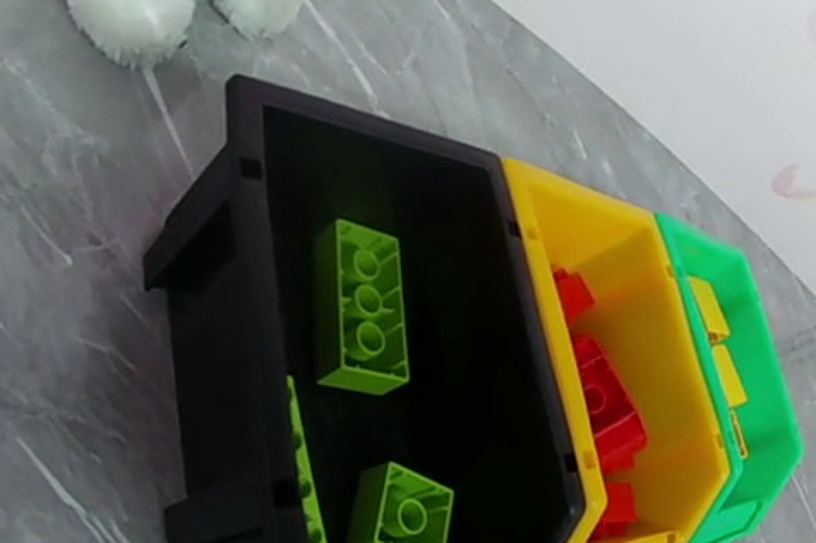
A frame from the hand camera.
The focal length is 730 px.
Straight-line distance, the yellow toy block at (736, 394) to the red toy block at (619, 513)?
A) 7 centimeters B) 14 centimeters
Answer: B)
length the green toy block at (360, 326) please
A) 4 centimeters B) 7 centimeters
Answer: B)
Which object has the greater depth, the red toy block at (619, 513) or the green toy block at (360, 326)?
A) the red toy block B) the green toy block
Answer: A)
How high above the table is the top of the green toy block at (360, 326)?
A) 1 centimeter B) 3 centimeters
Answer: B)
